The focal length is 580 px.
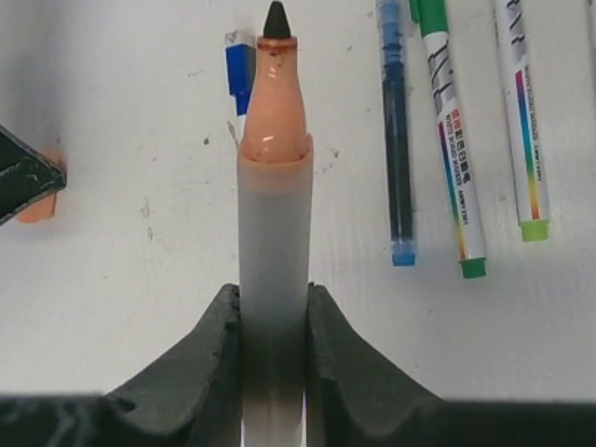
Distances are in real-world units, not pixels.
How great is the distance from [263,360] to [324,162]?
0.15 metres

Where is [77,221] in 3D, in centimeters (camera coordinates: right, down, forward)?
(-13.0, -0.1, 33.6)

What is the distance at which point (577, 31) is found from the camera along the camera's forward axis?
218 mm

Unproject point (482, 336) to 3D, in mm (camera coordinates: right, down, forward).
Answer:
(74, 45, 232)

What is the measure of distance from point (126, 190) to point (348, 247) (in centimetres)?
13.5

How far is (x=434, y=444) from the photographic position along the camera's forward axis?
0.04 m

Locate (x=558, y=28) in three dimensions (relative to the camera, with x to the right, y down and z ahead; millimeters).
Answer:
(99, -74, 220)

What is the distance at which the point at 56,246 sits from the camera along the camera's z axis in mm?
343

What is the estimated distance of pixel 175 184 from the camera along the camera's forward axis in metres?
0.30

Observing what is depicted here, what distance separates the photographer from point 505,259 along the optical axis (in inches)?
8.99

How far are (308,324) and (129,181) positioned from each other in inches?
8.90

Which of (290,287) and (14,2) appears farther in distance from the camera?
(14,2)

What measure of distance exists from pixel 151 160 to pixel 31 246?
109mm

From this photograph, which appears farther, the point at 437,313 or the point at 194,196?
the point at 194,196

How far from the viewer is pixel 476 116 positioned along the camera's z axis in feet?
0.77

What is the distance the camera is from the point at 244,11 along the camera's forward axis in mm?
284

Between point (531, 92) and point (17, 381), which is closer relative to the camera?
point (531, 92)

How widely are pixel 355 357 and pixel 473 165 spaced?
0.16m

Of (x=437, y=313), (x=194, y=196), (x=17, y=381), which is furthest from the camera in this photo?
(x=17, y=381)

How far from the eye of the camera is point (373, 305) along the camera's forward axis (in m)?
0.25

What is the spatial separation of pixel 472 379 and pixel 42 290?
25.7cm

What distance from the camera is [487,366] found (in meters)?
0.23

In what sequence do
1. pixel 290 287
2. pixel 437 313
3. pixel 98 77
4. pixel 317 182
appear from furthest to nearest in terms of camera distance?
pixel 98 77 > pixel 317 182 > pixel 437 313 > pixel 290 287
